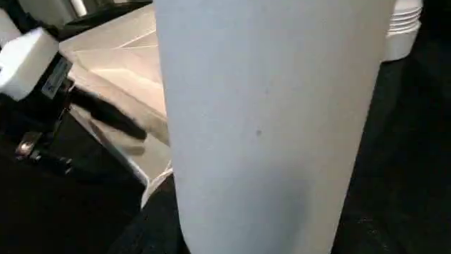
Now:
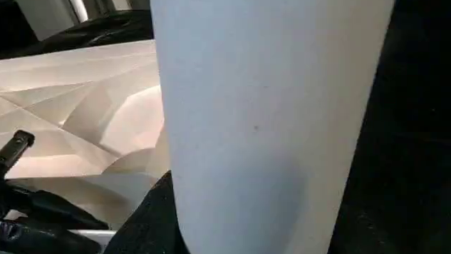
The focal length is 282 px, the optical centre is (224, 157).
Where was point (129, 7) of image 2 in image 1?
[128, 0]
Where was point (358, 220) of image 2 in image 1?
on the gripper
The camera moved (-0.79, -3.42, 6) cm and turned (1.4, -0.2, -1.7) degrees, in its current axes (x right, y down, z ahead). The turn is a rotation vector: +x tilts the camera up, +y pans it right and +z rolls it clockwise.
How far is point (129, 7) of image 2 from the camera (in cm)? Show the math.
Match in image 1: (128, 0)
Lens distortion: small
Without the rotation = (128, 0) rotated by (-1.4, 0.2, 1.7) degrees = (135, 6)
Parallax in x = 135 - 129 = 6 px, too small to triangulate
Depth ≈ 79.5 cm
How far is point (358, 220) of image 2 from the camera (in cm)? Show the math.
Match in image 1: it moves with the camera, so can't triangulate
Depth ≈ 7.0 cm
